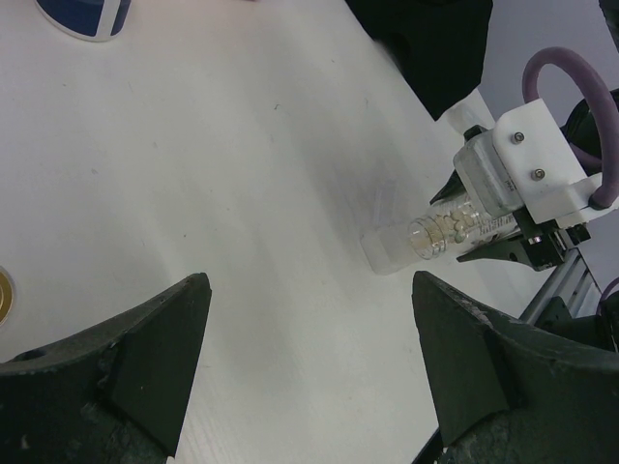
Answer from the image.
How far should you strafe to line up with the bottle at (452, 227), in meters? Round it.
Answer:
0.11 to the right
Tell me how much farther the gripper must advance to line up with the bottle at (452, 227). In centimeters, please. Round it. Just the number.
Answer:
11
